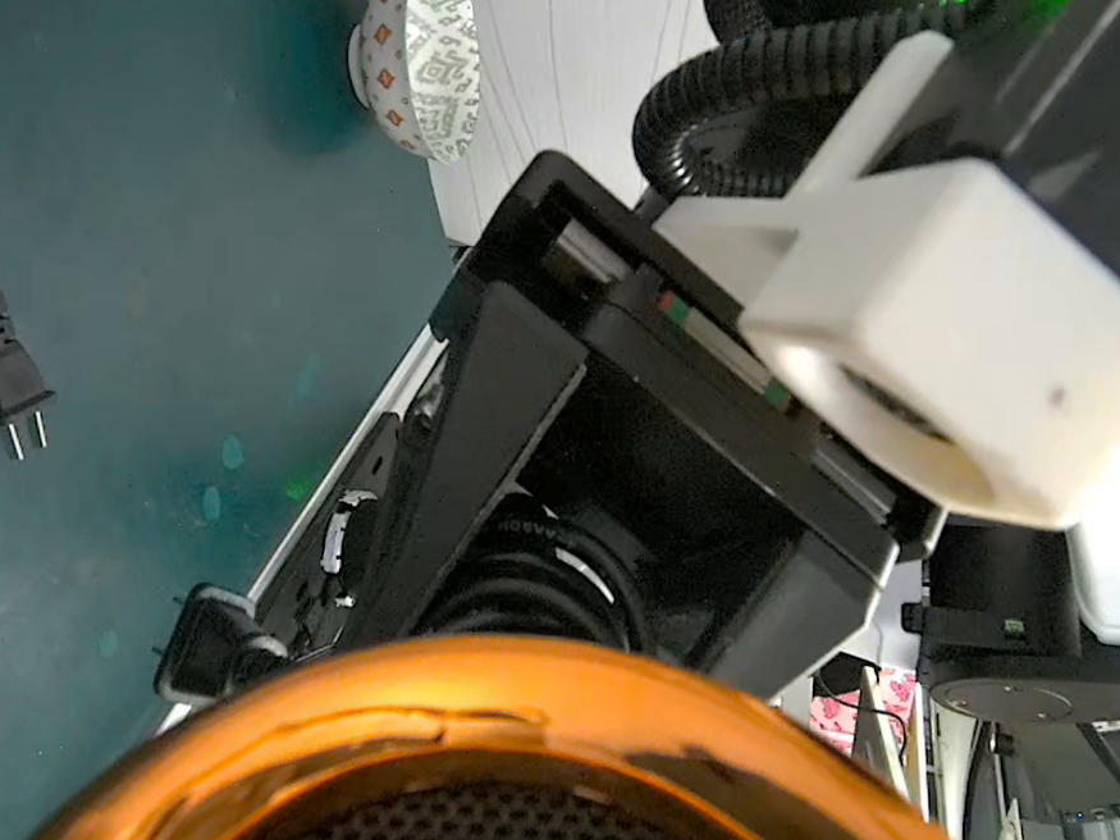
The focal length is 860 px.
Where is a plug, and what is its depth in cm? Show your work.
Location: (9, 388)
Opposite edges: (8, 314), (14, 455)
Span in pixels = sqrt((14 - 8)^2 + (455 - 314)^2) = 141 px
Actual span ≈ 4.9 cm
Depth = focal length * actual span / span in pixels = 860 * 4.9 / 141 = 29.9 cm
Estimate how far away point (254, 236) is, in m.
0.458
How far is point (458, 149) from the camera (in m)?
0.571
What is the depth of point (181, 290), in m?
0.408
